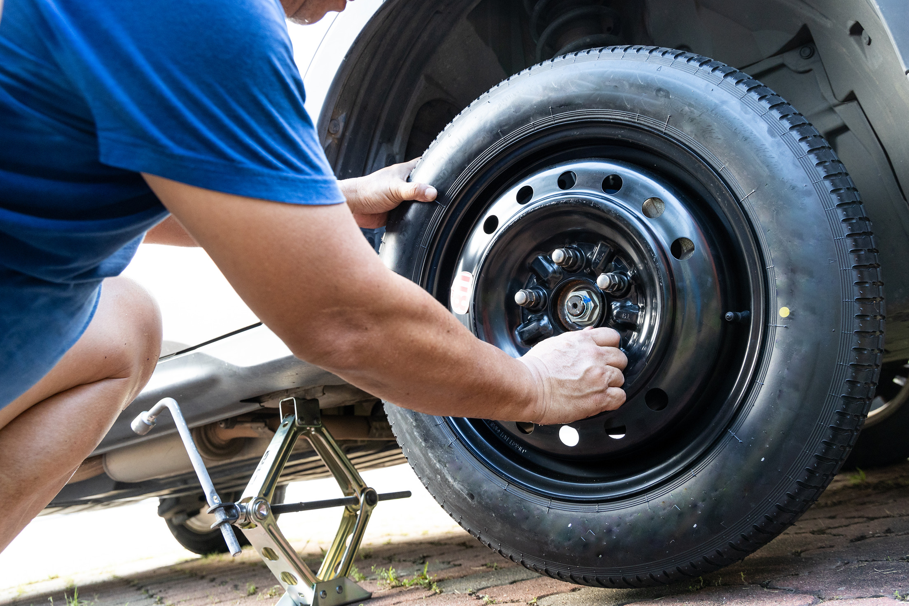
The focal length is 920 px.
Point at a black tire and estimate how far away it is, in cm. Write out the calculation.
Pixel: (784, 355)
Edges: (661, 581), (668, 50)
Apparent size = √((668 - 661)² + (581 - 50)²) = 531 px
Real size ≈ 58.7 cm
Depth = focal length × real size / apparent size = 920 × 58.7 / 531 = 101.7 cm
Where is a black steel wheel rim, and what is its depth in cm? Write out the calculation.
Pixel: (661, 294)
Edges: (571, 125), (653, 485)
Apparent size = √((653 - 571)² + (485 - 125)²) = 369 px
Real size ≈ 43.3 cm
Depth = focal length × real size / apparent size = 920 × 43.3 / 369 = 108.0 cm
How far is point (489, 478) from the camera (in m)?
1.116
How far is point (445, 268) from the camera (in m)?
1.231
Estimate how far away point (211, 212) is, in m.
0.694
